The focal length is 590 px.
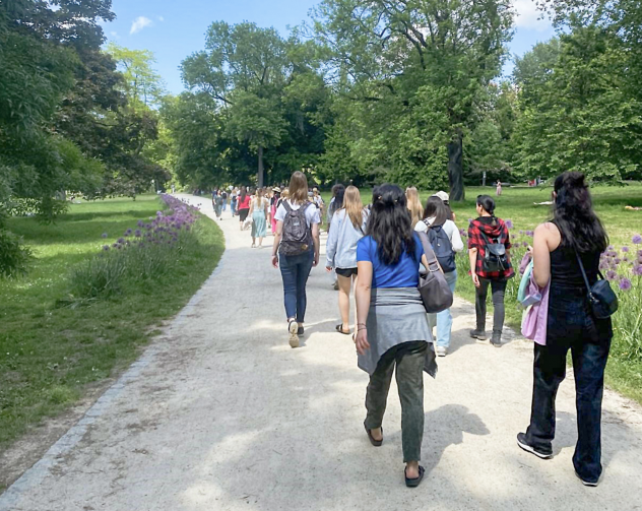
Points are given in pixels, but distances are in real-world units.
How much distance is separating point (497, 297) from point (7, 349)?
18.1 ft

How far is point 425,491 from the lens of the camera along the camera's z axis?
3361mm

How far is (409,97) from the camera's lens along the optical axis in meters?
32.6

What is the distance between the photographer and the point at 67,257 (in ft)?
53.6

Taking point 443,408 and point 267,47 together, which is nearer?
point 443,408

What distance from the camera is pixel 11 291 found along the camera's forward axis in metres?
10.9

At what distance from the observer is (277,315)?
8.20 meters

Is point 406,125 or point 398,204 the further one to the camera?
point 406,125

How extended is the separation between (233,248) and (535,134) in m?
21.2

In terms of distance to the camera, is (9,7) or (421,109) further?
(421,109)

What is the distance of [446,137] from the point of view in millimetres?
30297

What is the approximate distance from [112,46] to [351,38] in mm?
40127

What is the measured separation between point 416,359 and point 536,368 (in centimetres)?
85

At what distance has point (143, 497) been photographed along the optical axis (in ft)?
10.9

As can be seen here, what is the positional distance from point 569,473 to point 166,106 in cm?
6181

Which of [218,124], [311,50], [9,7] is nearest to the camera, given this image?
[9,7]

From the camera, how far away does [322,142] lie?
61.6 meters

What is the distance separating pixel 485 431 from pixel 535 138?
1202 inches

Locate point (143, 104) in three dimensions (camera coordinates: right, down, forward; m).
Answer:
(-20.46, -17.47, 68.38)

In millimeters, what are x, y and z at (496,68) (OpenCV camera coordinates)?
(9520, -10155, 32188)

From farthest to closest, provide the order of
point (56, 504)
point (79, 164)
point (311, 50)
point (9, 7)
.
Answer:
point (311, 50), point (79, 164), point (9, 7), point (56, 504)

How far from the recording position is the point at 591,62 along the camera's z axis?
29.4 metres

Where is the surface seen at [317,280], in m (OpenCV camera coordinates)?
(-0.07, 0.48, 11.23)
